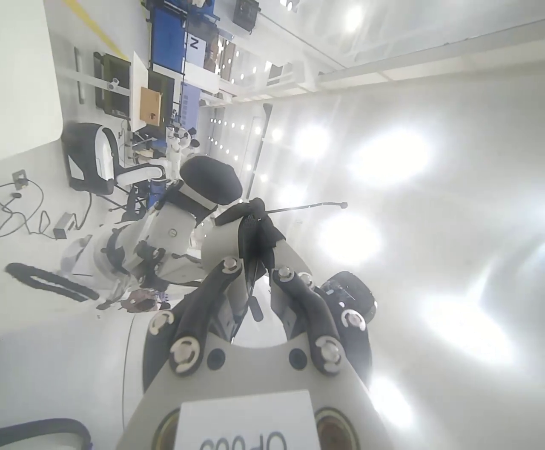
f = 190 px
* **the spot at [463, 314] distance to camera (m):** 3.36
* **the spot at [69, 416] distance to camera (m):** 0.30
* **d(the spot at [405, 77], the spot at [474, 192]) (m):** 2.95
